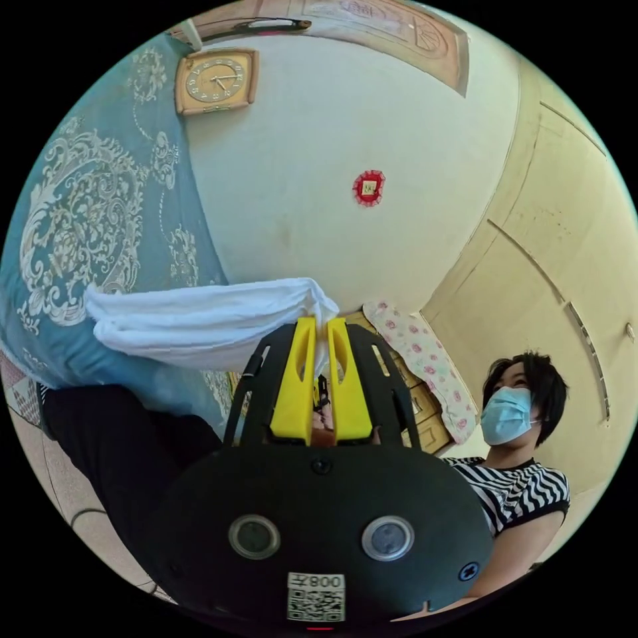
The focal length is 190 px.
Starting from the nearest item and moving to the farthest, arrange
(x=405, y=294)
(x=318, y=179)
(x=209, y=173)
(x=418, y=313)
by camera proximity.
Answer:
(x=209, y=173)
(x=318, y=179)
(x=405, y=294)
(x=418, y=313)

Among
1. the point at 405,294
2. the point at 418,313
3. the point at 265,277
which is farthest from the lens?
the point at 418,313

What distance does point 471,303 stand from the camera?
2177 millimetres

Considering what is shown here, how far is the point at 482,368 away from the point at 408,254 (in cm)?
199.5

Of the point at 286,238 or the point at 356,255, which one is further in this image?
the point at 356,255

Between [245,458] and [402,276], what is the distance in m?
2.446

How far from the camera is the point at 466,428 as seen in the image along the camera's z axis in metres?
1.549

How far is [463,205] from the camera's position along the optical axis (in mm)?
1400

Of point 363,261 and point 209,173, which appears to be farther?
point 363,261

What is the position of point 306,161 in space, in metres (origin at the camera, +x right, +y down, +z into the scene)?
(-0.091, -0.962, 0.850)

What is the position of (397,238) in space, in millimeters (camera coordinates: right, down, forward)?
(732, -838, 1607)

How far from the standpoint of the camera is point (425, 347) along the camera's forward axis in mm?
2153

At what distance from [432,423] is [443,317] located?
1.831m

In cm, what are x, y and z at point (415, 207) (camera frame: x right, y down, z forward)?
(84.0, -104.3, 134.3)

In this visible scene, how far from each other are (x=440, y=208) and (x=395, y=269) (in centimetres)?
84.9

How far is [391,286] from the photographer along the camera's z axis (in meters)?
2.274

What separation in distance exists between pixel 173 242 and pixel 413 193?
1.681 metres

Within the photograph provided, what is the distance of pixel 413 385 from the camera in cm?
193.8

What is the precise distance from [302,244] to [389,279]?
125.3 cm

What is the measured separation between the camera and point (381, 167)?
3.231 ft

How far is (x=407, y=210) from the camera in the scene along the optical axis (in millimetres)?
1350

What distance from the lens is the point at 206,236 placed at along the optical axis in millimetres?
915

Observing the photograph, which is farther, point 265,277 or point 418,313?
point 418,313
